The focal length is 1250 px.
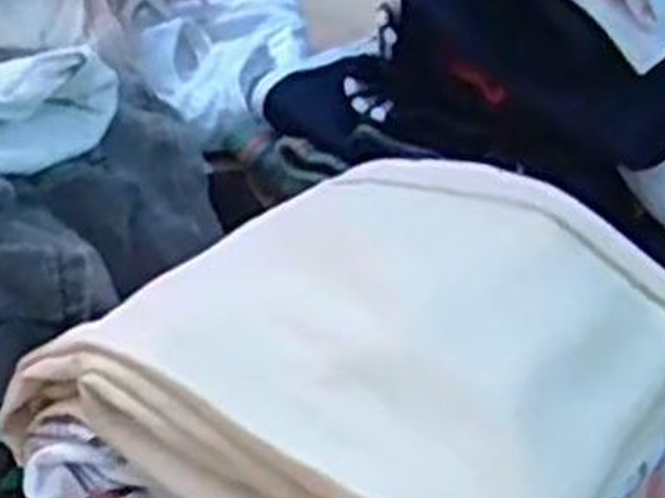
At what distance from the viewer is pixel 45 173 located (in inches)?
25.60

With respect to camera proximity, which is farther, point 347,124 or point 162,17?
point 162,17

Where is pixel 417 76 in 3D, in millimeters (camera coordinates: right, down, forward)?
(50, -100, 729)

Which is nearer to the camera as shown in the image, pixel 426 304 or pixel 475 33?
pixel 426 304

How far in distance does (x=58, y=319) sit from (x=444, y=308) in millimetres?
164

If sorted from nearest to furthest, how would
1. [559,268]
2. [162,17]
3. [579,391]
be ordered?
[579,391]
[559,268]
[162,17]

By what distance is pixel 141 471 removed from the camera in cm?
47.1

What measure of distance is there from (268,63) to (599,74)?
293 mm

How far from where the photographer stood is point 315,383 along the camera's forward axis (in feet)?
1.53

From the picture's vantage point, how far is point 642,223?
27.40 inches

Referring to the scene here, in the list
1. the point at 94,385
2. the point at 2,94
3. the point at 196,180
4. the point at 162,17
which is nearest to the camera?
the point at 94,385

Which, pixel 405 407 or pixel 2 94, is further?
pixel 2 94

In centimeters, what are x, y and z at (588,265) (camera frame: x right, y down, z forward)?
(12.2, 0.8, 58.8)

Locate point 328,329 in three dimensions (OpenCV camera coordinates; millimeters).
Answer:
(-2, 32, 500)

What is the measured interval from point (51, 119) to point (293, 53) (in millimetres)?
252

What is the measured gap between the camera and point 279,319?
499 millimetres

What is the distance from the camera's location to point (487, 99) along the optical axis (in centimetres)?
70.0

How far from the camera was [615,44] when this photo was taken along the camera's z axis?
62.4 cm

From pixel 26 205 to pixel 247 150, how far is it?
188 millimetres

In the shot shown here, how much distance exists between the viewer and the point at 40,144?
65.2cm

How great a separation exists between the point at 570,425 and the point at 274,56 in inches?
17.57

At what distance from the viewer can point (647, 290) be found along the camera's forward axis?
23.18 inches

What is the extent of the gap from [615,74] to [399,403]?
25.1 centimetres
